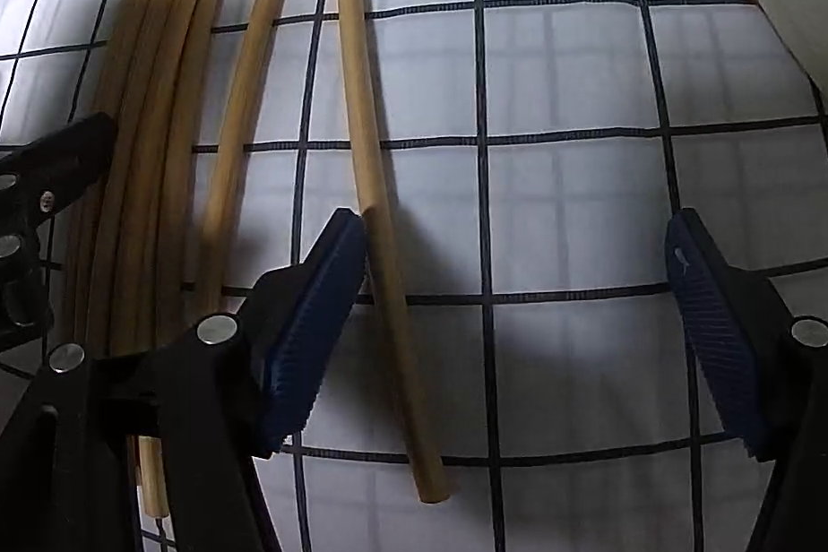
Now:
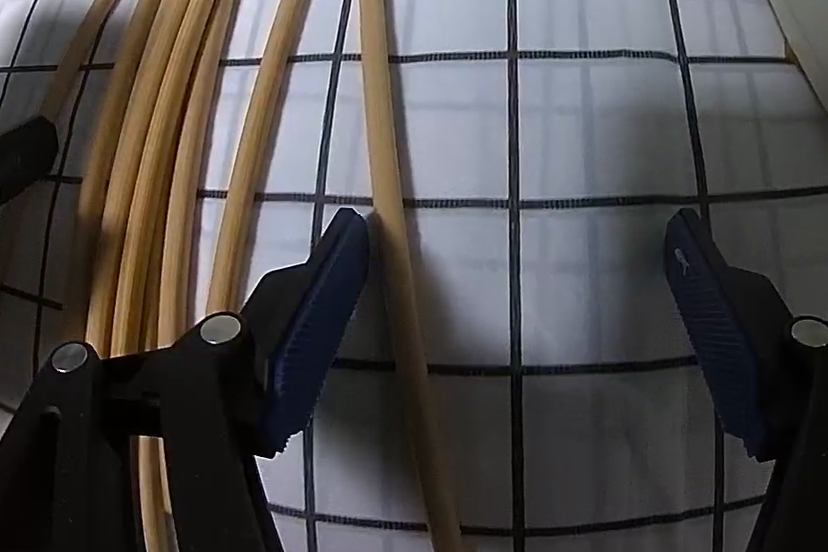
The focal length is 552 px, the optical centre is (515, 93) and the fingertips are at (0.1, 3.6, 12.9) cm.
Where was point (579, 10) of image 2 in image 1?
out of view
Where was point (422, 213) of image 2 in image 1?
[396, 153]
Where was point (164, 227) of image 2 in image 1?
[161, 185]
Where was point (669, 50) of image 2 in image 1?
out of view
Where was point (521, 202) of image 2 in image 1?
[488, 139]
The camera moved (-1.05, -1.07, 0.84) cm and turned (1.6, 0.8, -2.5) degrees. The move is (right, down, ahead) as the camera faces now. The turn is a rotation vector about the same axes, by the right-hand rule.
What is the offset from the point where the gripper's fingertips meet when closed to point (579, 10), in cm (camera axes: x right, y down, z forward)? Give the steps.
In image 1: out of view, so can't triangulate
Estimated depth ≈ 15.0 cm
Right of the camera = (x - centre x) * depth / focal length = (579 - 515) * 15.0 / 552 = 1.7 cm
Down from the camera = (y - centre y) * depth / focal length = (10 - 93) * 15.0 / 552 = -2.3 cm
From the fingertips = (right, down, depth) - fingertips = (1.7, -2.3, 15.0) - (0.1, 3.6, 12.9) = (1.6, -5.9, 2.1) cm
Between the fingers? no
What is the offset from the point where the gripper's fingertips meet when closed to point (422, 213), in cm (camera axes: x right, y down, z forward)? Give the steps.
In image 1: (396, 153)
Lens distortion: small
With the camera's turn undone = (396, 153) rotated by (-1.6, -0.8, 2.5) degrees = (385, 163)
Disparity in y = 163 - 213 = -50 px
Pixels from centre = 163 - 93 = 70 px
Depth = (focal length * move down - pixels from centre * move ahead) / disparity = (552 * (-1.07) - 70 * 0.84) / (-50) = (-590.64 - 58.8) / (-50) = -649.44 / (-50) = 13.0 cm
Right of the camera = (x - centre x) * depth / focal length = (422 - 515) * 13.0 / 552 = -2.2 cm
Down from the camera = (y - centre y) * depth / focal length = (213 - 93) * 13.0 / 552 = 2.8 cm
From the fingertips = (right, down, depth) - fingertips = (-2.2, 2.8, 13.0) - (0.1, 3.6, 12.9) = (-2.3, -0.8, 0.1) cm
Between the fingers? maybe
